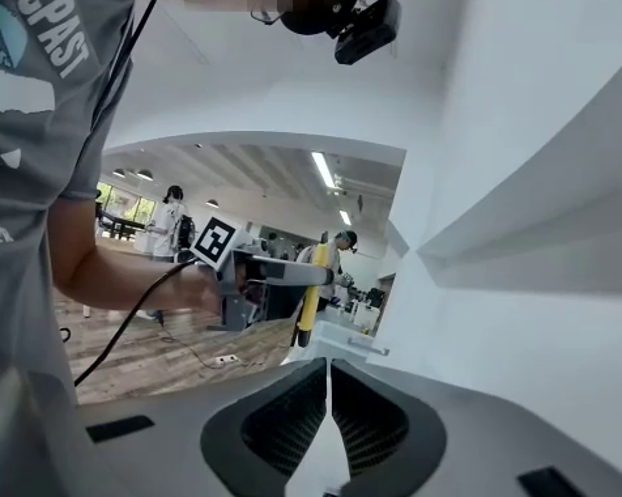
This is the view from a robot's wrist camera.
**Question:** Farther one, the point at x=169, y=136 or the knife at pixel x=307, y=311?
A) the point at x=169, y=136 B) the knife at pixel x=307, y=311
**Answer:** A

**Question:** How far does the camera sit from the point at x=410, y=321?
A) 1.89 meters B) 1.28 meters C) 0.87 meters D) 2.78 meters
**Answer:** C

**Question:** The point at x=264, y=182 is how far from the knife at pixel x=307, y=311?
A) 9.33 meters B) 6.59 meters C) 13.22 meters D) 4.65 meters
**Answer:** D

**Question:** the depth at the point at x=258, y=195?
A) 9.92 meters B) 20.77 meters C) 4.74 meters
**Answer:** C

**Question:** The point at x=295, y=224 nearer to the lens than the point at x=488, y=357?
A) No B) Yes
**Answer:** A

